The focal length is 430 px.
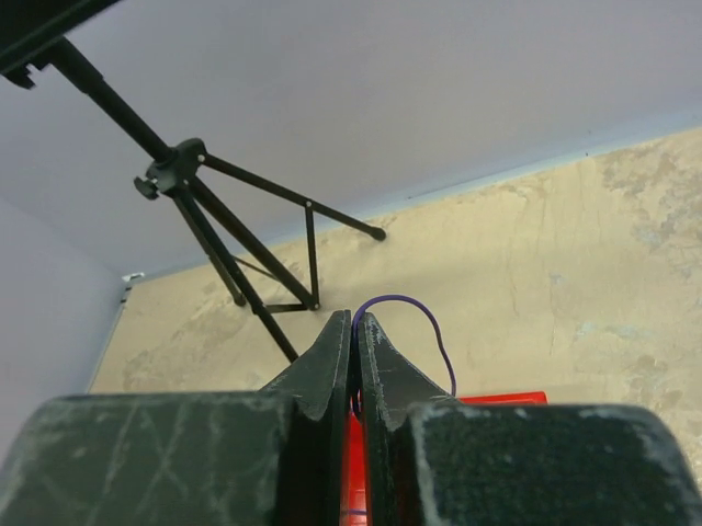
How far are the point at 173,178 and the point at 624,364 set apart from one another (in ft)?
1.534

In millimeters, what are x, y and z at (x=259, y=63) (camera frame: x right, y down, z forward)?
(-126, -259, 537)

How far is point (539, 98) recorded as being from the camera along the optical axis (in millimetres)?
552

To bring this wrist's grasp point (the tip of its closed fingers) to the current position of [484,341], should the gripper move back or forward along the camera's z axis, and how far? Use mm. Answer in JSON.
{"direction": "forward", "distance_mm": 346}

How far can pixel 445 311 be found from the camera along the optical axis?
538mm

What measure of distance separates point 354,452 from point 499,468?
0.484 meters

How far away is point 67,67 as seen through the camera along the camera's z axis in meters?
0.318

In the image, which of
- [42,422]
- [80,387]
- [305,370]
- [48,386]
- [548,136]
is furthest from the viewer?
[80,387]

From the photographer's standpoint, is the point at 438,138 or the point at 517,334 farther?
the point at 438,138

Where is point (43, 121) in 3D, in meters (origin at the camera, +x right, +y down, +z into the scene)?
(-0.464, -0.218, 0.625)

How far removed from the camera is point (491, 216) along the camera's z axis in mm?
592

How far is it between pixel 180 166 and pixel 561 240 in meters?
0.437

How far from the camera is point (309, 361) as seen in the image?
0.097 metres

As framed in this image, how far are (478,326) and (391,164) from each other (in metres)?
0.280

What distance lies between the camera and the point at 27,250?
0.763 m

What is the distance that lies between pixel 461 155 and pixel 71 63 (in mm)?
476

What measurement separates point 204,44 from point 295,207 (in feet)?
0.916

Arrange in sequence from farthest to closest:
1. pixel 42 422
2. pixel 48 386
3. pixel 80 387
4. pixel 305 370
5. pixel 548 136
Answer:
pixel 80 387 → pixel 48 386 → pixel 548 136 → pixel 305 370 → pixel 42 422

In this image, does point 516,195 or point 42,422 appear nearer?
point 42,422

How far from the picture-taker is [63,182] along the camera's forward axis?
71.7 cm

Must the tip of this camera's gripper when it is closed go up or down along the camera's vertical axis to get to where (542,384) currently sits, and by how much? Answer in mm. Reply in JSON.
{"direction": "down", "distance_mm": 100}

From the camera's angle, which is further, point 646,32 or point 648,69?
point 648,69

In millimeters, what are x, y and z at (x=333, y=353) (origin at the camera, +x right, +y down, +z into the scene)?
(-6, 20, 102)

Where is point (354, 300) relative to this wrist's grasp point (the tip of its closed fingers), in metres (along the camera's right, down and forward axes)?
(-0.005, 0.026, 0.459)

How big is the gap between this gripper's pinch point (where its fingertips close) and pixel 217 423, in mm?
118

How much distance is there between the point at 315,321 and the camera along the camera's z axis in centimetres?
61.8

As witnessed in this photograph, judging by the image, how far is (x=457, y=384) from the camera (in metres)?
0.480
